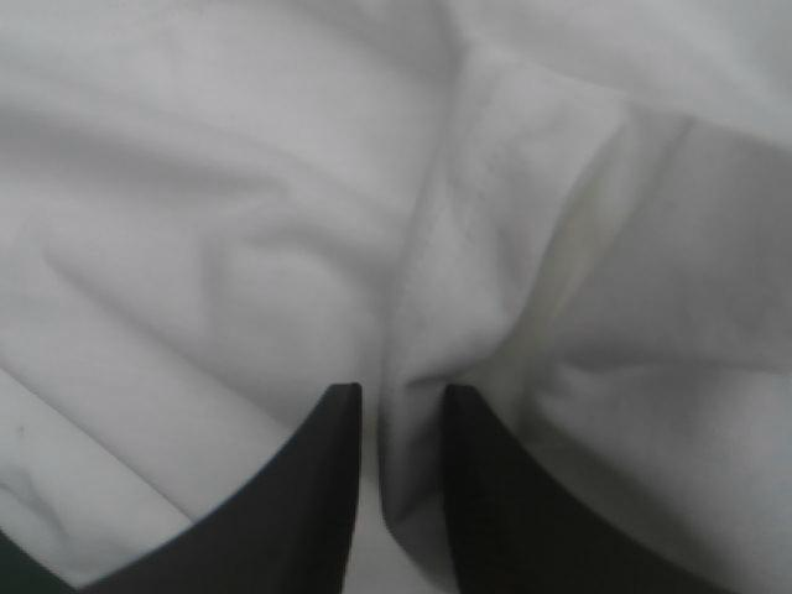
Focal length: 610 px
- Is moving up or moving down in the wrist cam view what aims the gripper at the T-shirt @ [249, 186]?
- Up.
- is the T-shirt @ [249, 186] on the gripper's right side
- No.
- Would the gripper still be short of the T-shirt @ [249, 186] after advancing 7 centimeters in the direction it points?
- No.
